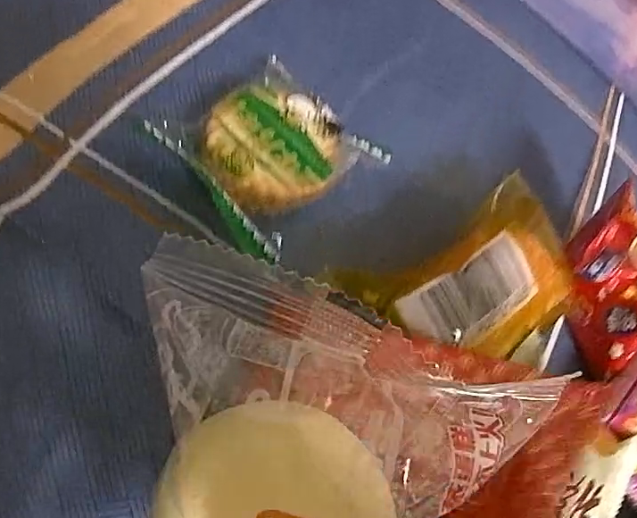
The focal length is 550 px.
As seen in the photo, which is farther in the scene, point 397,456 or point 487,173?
point 487,173

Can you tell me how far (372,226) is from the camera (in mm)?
212

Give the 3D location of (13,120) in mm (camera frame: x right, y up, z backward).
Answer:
(-110, 58, -179)

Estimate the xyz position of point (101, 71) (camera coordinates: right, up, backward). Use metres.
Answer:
(-0.083, 0.079, -0.200)

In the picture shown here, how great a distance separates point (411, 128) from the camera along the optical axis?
0.794ft

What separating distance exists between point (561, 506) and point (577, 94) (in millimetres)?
256

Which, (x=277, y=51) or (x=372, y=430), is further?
(x=277, y=51)

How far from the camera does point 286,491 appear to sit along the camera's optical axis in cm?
8.3

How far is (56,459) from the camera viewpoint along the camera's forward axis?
0.14m

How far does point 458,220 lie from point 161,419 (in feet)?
0.48

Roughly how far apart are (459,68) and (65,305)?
0.739 ft

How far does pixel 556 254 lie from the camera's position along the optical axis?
0.19m

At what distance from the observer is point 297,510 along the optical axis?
3.25 inches

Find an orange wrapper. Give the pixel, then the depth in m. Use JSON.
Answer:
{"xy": [484, 283], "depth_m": 0.169}

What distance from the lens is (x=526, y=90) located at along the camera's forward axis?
0.29 meters

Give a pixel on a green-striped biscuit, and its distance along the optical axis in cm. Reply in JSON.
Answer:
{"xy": [270, 149], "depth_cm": 18.6}

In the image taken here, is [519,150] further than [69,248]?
Yes

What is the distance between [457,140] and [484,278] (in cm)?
10.3

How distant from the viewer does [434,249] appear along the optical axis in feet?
0.72
